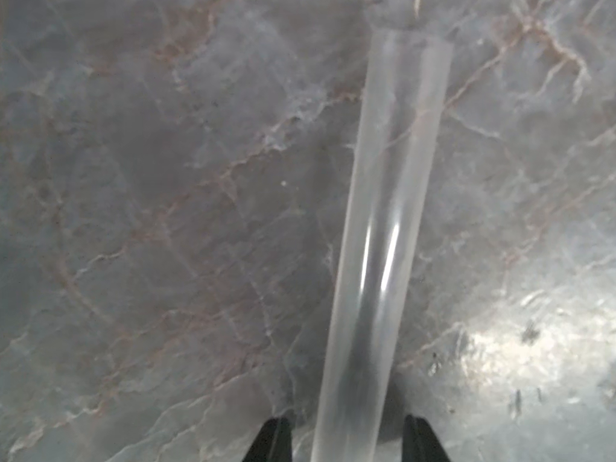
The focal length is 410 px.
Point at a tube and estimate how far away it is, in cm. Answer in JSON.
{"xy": [386, 142], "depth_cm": 8.6}
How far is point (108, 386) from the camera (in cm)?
10.1
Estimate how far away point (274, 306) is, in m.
0.10
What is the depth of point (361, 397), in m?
0.10
